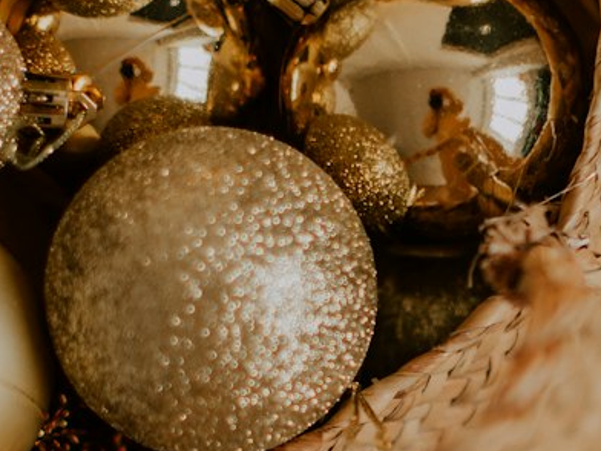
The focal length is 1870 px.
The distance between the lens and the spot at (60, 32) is 14.4 inches.
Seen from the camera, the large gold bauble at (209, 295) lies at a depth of 13.2 inches.
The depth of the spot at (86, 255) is 13.5 inches.
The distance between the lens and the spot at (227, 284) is 13.2 inches.
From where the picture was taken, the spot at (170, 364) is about 13.3 inches away.
